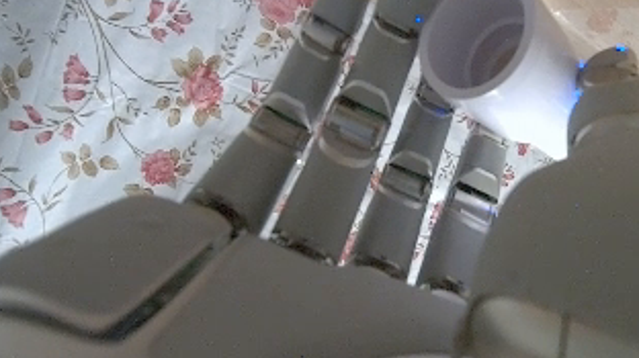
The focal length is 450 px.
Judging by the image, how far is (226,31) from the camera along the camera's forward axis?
70.0cm

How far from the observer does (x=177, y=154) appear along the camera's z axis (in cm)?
73.9

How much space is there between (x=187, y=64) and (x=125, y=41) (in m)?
0.078

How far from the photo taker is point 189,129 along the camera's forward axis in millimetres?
731

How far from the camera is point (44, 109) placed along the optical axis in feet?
2.207

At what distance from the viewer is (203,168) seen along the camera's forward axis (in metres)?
0.746

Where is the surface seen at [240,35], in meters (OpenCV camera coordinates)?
(-0.110, -0.197, 0.703)

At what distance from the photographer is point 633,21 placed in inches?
12.26

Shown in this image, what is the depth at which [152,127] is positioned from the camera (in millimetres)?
724

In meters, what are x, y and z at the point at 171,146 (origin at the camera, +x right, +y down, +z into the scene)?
(-0.211, -0.047, 0.735)

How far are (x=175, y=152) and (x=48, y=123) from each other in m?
0.152

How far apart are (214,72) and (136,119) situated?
0.124 meters

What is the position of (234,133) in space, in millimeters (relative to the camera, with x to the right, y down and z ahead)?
(-123, -65, 736)

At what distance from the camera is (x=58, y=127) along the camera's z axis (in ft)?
2.248

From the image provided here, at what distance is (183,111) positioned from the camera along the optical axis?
722mm
